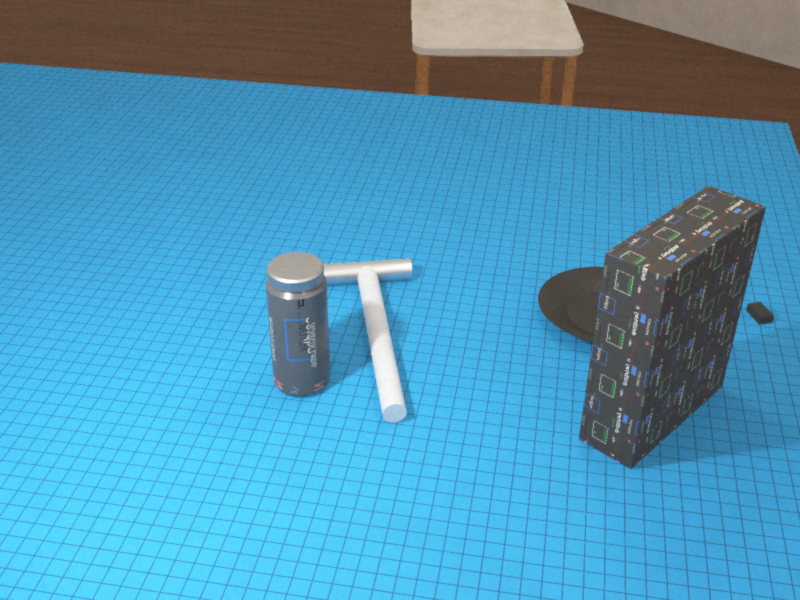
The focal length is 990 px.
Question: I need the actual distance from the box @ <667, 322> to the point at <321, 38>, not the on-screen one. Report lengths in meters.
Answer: 3.226

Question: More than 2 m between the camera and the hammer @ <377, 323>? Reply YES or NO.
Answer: NO

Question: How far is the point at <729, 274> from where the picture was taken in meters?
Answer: 0.947

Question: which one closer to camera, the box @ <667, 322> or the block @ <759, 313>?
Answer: box

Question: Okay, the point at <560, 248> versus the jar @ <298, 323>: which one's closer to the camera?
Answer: jar @ <298, 323>

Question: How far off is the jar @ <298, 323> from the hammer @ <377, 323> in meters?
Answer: 0.148

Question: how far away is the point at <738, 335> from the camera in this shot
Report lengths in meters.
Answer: 1.150

